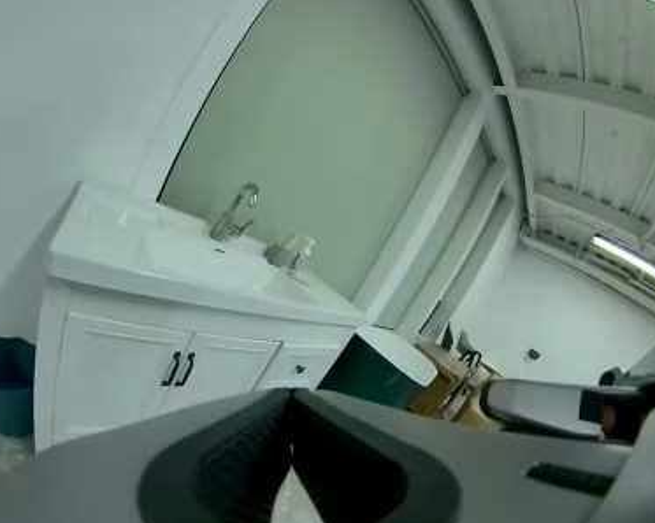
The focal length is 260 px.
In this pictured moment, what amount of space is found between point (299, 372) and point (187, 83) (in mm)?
1094

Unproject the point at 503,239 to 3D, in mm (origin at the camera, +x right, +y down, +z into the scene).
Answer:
(2459, -299, 3437)

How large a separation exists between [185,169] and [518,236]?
4948 millimetres

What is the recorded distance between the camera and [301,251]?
48.26 inches

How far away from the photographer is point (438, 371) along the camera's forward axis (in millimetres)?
2058

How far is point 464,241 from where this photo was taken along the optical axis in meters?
2.686

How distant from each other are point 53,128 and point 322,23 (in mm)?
1222

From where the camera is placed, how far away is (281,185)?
1.262 meters

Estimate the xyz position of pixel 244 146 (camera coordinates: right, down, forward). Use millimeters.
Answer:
(-351, -507, 1061)

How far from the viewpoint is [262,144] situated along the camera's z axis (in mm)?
1111

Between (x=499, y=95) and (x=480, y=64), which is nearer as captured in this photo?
(x=480, y=64)

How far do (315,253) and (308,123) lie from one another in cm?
74.3

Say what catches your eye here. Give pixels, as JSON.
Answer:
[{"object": "faucet", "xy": [236, 211]}]

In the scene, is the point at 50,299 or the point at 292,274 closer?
the point at 50,299

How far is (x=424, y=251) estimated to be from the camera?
2457 millimetres

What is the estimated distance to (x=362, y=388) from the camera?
4.328 ft

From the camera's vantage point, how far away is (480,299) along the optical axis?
379.7 centimetres

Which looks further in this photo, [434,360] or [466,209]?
[466,209]
